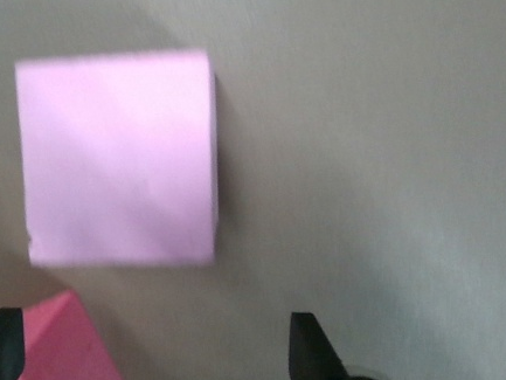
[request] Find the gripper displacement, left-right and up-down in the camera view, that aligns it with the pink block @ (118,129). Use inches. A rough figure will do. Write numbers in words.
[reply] Left by zero inches; up by three inches
